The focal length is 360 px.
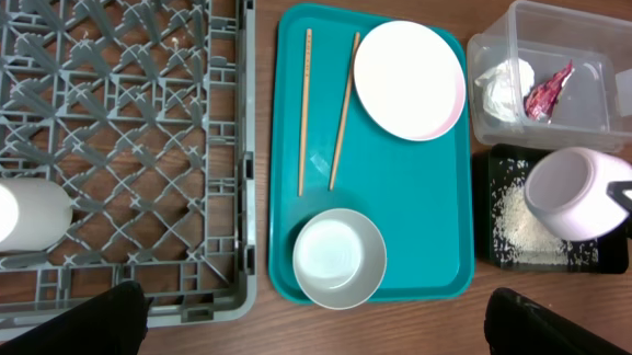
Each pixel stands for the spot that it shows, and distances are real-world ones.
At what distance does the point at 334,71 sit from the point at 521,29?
318 millimetres

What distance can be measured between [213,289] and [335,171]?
0.713ft

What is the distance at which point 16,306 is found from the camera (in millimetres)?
367

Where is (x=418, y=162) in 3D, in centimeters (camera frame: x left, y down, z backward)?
(-15.4, -2.2, -53.2)

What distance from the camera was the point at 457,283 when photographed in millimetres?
516

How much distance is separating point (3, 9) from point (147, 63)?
0.174 metres

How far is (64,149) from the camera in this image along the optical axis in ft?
1.292

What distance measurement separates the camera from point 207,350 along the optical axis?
16.71 inches

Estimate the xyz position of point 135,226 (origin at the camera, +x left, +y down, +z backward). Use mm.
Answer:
(208, 56, -409)

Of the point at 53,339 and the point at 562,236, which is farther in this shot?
the point at 562,236

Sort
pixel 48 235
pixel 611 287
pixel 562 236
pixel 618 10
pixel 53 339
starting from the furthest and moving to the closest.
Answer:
1. pixel 618 10
2. pixel 611 287
3. pixel 562 236
4. pixel 48 235
5. pixel 53 339

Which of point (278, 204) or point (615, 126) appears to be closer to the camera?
point (278, 204)

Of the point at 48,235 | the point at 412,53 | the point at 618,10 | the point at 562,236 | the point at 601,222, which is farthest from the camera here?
the point at 618,10

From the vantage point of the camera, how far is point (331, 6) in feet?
1.751

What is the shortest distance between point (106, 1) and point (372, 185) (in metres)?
0.415

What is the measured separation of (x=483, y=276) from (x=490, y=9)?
0.459m

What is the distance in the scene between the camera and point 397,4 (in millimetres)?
567

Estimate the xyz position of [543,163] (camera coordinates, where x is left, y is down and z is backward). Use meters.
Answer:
(-0.301, -0.018, -0.465)

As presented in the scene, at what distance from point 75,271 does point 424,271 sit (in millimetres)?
439

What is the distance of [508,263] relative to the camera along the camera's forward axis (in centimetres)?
54.2

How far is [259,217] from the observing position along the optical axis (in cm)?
45.9

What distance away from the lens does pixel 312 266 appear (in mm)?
464

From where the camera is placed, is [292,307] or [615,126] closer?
[292,307]
